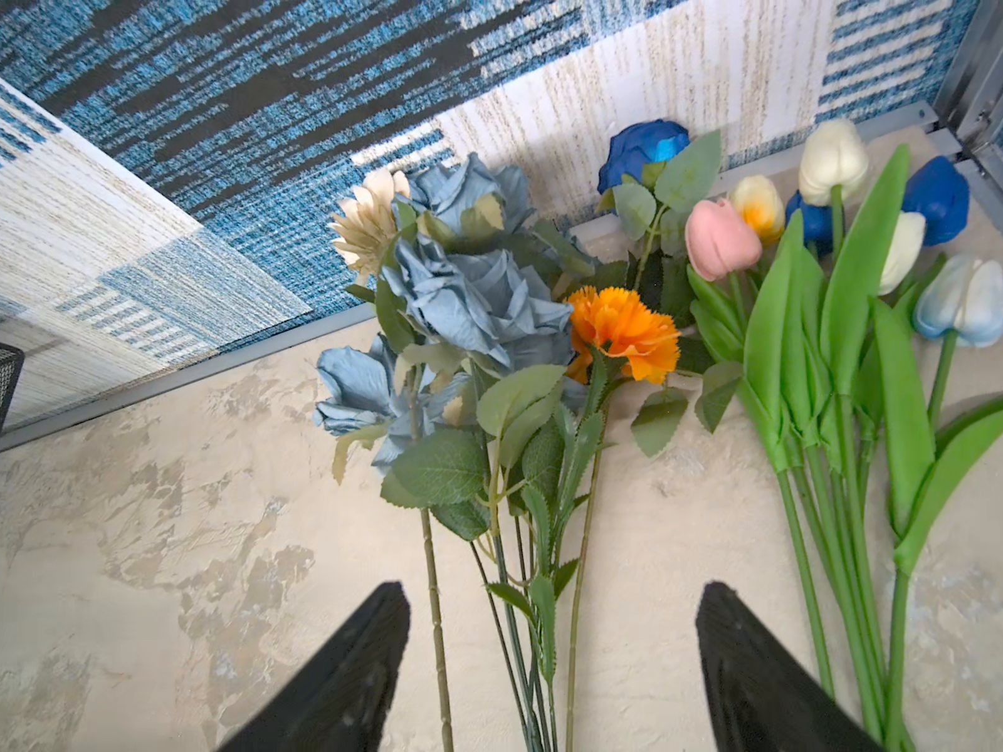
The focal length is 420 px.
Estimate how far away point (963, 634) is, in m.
0.186
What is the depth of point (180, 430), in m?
0.412
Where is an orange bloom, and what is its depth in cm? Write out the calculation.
Position in the image: (615, 324)
Endpoints: (572, 333), (677, 336)
Apparent span = √((677 − 572)² + (336 − 333)²) = 105 px
Actual span ≈ 5.5 cm
Depth = focal length × actual span / apparent span = 420 × 5.5 / 105 = 22.0 cm
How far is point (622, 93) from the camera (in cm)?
28.3
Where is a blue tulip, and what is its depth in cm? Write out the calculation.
Position in the image: (936, 189)
Endpoints: (918, 169), (958, 234)
Apparent span = √((958 − 918)² + (234 − 169)²) = 76 px
Actual span ≈ 4.0 cm
Depth = focal length × actual span / apparent span = 420 × 4.0 / 76 = 22.1 cm
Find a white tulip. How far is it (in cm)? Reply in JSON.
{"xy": [832, 160], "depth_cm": 22.5}
